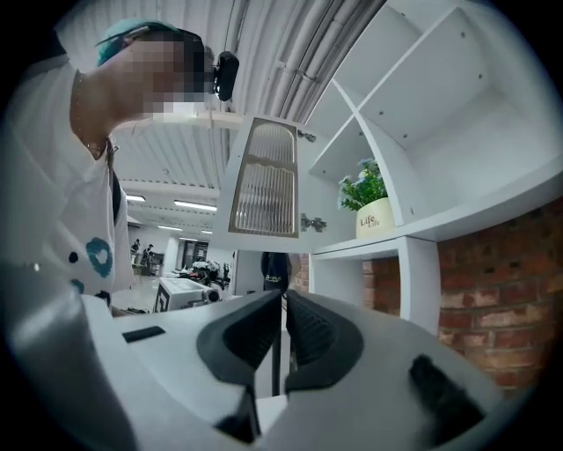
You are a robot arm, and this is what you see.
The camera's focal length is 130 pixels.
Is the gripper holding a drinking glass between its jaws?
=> No, the gripper is not holding a drinking glass.
How far does the camera sit from the point at pixel 269,181?
=> 44.6 cm
Along the optical axis, what's the offset from pixel 290,110 to pixel 165,185?
=> 164.4 cm
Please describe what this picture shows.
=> A wide-angle view past the dark jaws of a gripper shows a white shelving unit with an open door with a ribbed panel, a potted plant on a shelf, a brick-patterned wall, and a person in a white shirt at the left whose face is blurred.
What's the depth of pixel 370,180 in this frame?
=> 25.9 cm
How far does the point at pixel 269,181 sit from pixel 225,162?
=> 229.9 cm
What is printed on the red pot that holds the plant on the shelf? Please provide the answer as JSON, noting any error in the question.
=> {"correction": "The pot is cream-coloured, not red.", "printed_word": "Life"}
